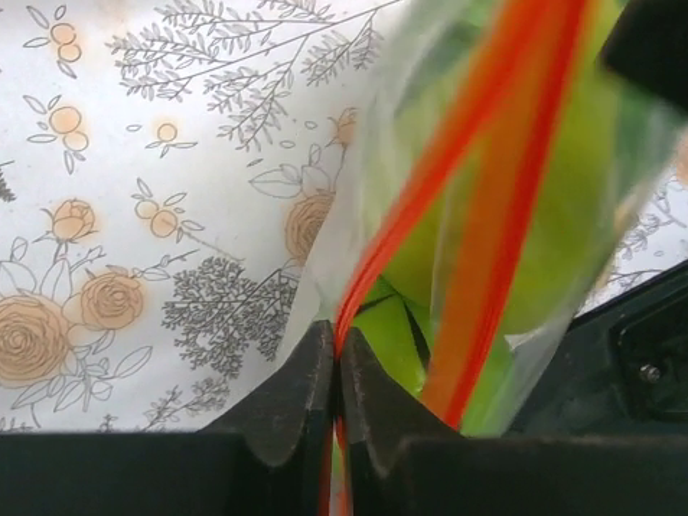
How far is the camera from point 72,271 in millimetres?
251

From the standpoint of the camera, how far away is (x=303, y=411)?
0.285 feet

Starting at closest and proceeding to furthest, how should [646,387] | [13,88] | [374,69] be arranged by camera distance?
[13,88] < [374,69] < [646,387]

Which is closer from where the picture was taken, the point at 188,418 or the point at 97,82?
the point at 97,82

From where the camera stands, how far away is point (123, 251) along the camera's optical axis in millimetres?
258

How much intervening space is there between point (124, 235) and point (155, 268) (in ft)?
0.066

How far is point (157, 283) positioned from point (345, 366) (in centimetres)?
17.6

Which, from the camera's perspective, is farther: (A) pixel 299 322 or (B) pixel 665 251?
(B) pixel 665 251

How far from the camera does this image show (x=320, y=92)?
28.4 cm

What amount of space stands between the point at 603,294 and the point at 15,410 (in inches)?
13.02

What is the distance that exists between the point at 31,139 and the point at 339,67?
5.78 inches

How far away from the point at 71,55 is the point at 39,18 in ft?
0.062

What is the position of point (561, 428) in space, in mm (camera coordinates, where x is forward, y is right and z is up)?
(352, 137, -107)

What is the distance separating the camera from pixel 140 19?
25.4 cm

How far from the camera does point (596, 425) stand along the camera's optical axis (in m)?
0.362

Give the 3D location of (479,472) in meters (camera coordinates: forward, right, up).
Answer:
(0.031, 0.008, -0.012)

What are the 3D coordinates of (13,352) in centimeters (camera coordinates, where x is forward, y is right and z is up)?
(24.5, -14.5, -4.1)

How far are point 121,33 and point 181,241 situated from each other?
3.77 inches

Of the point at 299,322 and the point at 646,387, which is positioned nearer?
the point at 299,322

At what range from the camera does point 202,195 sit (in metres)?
0.268

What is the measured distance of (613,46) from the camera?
0.066 meters

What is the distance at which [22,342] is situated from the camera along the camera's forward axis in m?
0.246

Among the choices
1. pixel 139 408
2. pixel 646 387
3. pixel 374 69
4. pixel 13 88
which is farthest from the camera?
pixel 646 387
